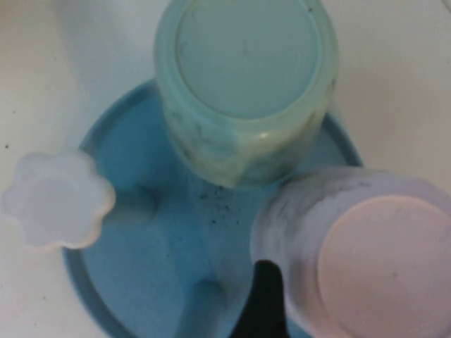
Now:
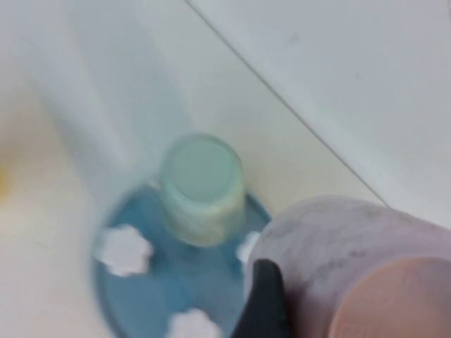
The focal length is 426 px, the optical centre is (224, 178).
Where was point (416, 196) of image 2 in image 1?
out of view
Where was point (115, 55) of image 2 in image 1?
out of view
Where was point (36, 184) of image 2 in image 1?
[18, 58]
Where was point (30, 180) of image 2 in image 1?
[11, 51]
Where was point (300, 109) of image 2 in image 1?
out of view
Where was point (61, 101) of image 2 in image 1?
out of view
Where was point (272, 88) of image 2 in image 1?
out of view
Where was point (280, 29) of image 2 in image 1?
out of view
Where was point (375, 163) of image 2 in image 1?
out of view
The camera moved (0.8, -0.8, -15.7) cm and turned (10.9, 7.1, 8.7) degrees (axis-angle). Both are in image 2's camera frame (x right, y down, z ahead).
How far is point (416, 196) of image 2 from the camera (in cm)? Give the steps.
Same point in image 1: out of view, so can't triangulate
Depth: about 47.0 cm
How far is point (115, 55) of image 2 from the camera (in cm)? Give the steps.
Same point in image 1: out of view, so can't triangulate
Depth: about 48.5 cm
